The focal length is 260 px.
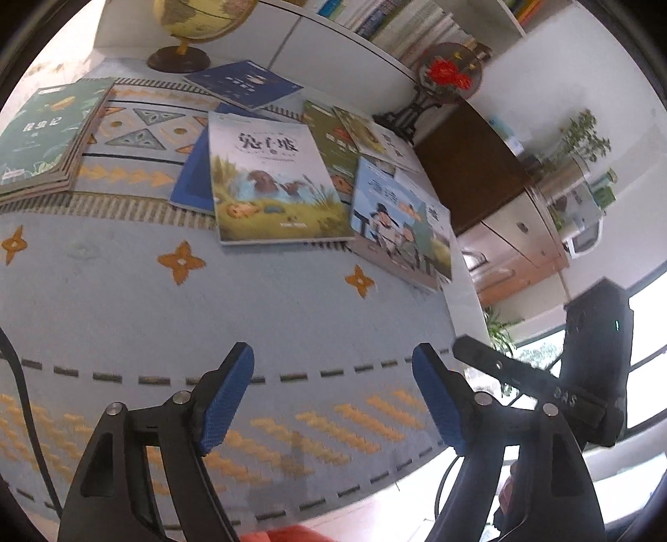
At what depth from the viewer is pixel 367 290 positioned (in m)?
0.306

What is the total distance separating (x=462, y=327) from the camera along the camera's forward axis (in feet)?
1.306

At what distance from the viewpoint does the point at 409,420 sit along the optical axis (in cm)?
25.3

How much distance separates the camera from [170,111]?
250mm

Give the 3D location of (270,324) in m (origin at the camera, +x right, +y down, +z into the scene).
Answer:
(-0.053, 0.042, 0.221)

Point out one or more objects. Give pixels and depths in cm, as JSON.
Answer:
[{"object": "bench", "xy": [271, 317], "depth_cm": 22.4}]

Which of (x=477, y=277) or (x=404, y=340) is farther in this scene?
(x=477, y=277)

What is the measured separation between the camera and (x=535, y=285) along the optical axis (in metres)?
1.297

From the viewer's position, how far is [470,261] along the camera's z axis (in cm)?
76.0

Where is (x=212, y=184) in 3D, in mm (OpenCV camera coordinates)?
(-124, -98, 235)

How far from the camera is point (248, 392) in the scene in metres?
0.183

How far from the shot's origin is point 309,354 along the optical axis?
0.749 feet

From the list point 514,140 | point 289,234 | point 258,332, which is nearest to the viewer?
point 258,332

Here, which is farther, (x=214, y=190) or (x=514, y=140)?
(x=514, y=140)

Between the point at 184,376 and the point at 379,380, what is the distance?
0.195 metres

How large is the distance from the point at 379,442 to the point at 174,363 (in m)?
0.208

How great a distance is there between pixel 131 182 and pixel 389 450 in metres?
0.390

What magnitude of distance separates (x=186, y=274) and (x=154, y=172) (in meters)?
0.130
